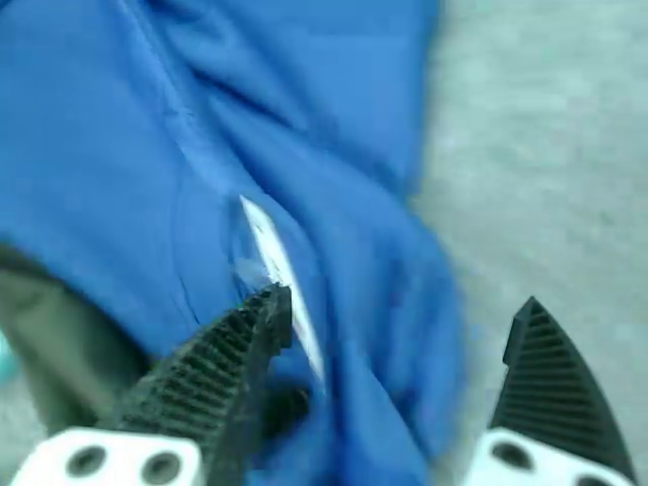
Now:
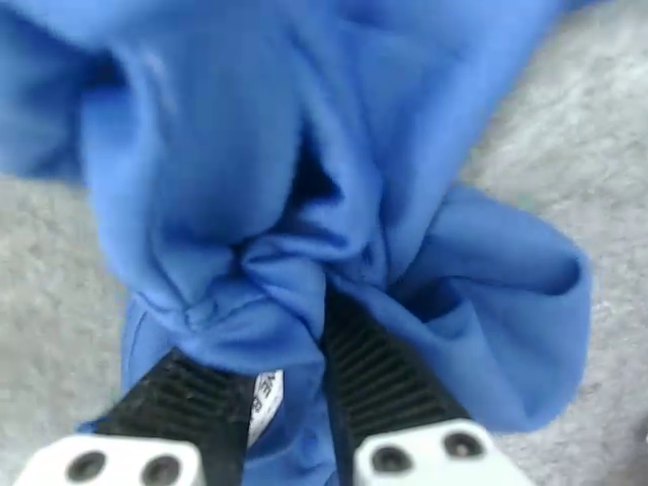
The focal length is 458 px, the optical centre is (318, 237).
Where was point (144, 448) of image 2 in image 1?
on the gripper
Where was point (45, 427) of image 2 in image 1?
out of view
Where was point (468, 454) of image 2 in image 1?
out of view
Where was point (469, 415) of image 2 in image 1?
on the gripper
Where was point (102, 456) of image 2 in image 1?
on the gripper
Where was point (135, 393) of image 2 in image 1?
on the gripper
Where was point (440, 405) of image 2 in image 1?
on the gripper
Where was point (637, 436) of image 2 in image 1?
out of view
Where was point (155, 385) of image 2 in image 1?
on the gripper
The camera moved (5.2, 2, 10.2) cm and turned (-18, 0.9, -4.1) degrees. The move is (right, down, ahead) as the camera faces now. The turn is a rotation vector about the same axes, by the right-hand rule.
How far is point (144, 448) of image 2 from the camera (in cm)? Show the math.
Match in image 1: it moves with the camera, so can't triangulate
Depth by eye ≈ 7.4 cm
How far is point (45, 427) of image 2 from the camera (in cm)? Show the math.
Match in image 1: out of view, so can't triangulate
Depth by eye ≈ 17.3 cm
